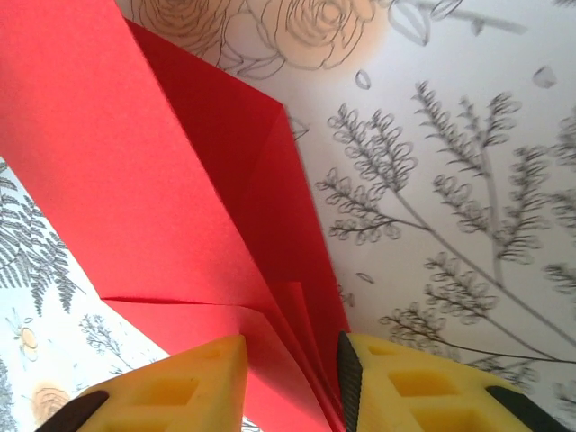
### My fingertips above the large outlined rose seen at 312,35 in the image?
No.

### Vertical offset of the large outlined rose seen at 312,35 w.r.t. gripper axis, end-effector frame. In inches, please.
It's 3.0 in up.

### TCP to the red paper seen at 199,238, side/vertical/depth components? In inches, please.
Looks like 0.9 in left, 1.2 in up and 0.3 in forward.

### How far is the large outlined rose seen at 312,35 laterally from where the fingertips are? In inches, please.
My estimate is 0.2 in right.

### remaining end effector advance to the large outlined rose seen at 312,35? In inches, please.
Approximately 1.2 in.

